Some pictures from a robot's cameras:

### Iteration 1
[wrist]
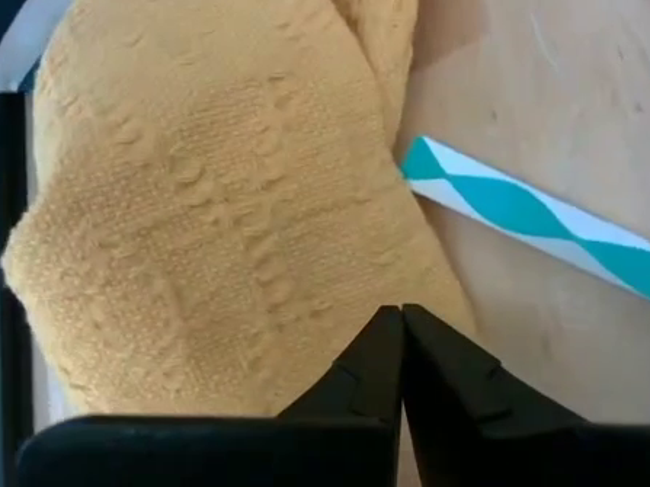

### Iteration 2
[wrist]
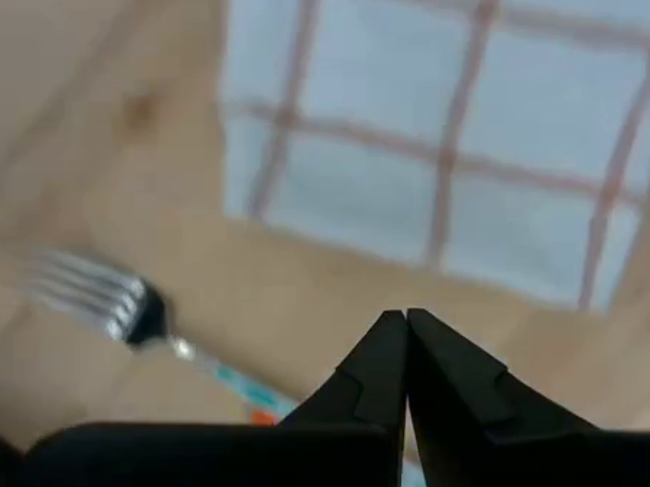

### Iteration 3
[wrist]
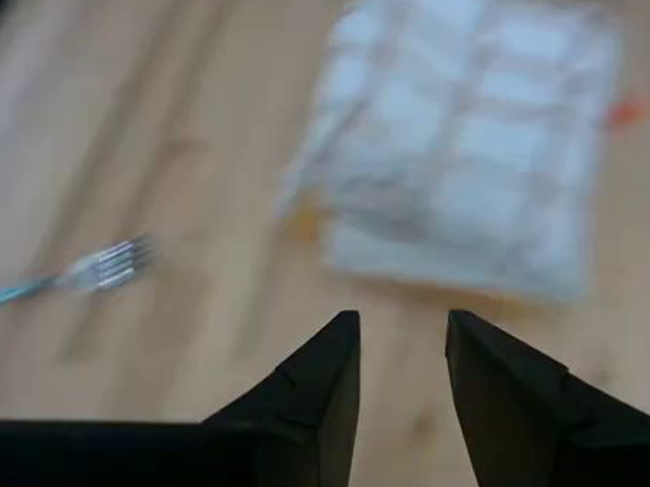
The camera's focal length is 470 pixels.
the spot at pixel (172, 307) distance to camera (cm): 33.1
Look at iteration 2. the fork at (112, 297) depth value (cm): 21.3
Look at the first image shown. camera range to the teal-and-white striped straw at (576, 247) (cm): 10.3
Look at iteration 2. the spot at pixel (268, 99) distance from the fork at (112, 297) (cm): 11.2
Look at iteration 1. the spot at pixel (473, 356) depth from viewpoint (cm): 7.7
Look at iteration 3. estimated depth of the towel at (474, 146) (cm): 29.2
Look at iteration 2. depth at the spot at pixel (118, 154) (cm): 20.7
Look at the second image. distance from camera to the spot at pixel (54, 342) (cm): 21.6
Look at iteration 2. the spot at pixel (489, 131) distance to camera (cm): 21.2
